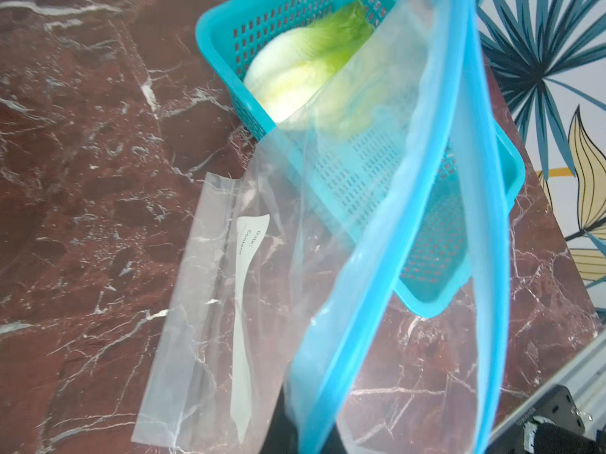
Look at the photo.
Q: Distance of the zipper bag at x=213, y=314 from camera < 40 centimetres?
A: Yep.
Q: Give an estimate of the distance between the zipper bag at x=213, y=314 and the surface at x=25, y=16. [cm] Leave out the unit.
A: 38.4
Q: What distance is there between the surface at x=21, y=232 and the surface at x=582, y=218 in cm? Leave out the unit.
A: 86.9
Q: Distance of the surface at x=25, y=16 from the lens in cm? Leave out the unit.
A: 28.6
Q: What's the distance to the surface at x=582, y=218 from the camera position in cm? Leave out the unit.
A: 50.5
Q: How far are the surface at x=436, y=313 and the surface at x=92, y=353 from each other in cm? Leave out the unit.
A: 33.9
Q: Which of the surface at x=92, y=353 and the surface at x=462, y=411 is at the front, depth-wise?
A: surface at x=92, y=353
